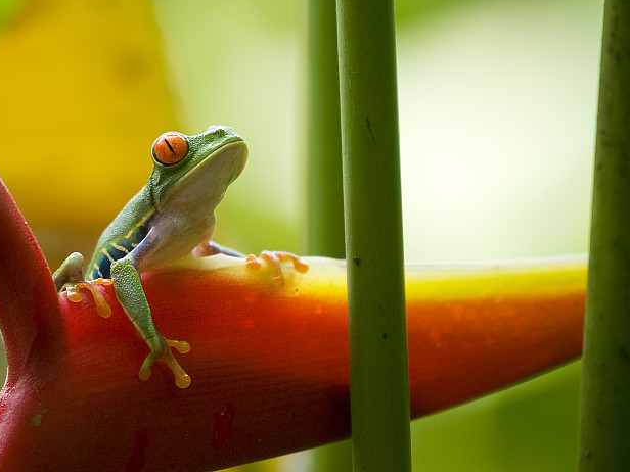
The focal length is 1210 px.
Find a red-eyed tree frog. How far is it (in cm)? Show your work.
Pixel: (166, 231)
Opposite edges: (108, 315), (227, 127)
Size in pixels = √((227 - 108)² + (315 - 127)²) = 222 px
Actual size ≈ 3.9 cm
Distance = focal length × actual size / size in pixels = 1210 × 3.9 / 222 = 21.3 cm
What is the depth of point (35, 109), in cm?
28.6
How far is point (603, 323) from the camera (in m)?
0.140
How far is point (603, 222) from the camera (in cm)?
13.9
